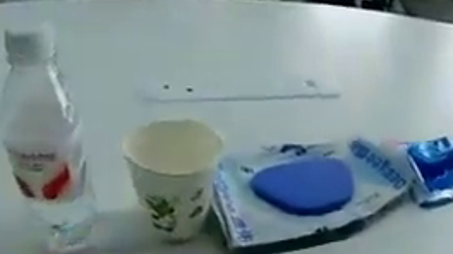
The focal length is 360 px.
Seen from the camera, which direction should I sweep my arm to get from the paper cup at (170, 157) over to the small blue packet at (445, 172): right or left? right
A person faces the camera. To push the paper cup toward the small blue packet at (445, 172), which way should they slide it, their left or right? left
